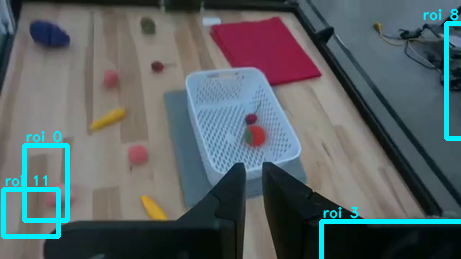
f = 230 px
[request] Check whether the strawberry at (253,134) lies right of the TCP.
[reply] Yes.
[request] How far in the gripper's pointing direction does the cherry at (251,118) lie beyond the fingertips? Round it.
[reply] 35 centimetres.
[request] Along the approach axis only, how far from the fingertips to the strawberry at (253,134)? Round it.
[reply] 30 centimetres.
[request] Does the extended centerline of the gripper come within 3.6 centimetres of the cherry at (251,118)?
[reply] No.
